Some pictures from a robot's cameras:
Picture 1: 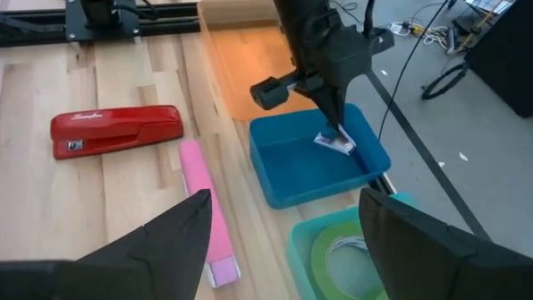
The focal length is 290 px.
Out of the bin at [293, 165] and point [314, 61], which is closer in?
point [314, 61]
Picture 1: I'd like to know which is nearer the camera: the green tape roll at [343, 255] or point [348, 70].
point [348, 70]
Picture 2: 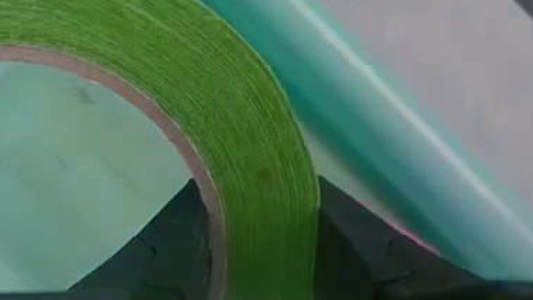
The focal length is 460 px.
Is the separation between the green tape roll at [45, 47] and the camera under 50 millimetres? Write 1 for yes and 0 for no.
0
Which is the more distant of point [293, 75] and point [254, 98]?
point [293, 75]
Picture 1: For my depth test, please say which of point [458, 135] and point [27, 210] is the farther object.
point [458, 135]
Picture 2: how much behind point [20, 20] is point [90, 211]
101 millimetres
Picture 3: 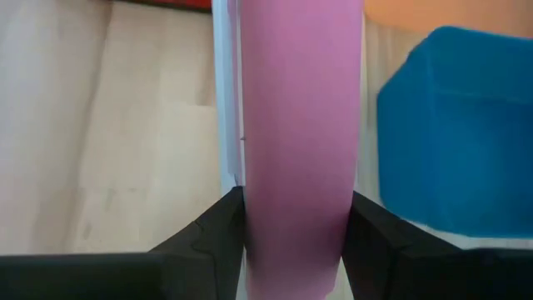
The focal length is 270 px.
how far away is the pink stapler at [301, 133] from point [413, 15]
217 millimetres
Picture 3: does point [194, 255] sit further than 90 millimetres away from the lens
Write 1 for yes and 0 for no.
0
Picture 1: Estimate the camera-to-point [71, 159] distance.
410 millimetres
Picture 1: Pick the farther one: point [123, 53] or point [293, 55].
point [123, 53]
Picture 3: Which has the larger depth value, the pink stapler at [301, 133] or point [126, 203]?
point [126, 203]
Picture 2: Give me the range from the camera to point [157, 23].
80 millimetres
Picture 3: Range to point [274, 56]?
67 millimetres
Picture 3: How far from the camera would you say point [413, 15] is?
222 millimetres
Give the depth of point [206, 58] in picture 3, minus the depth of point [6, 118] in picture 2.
37 millimetres
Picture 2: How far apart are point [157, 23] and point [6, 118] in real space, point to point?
126 millimetres
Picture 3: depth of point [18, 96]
183 millimetres
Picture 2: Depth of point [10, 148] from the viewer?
172 millimetres
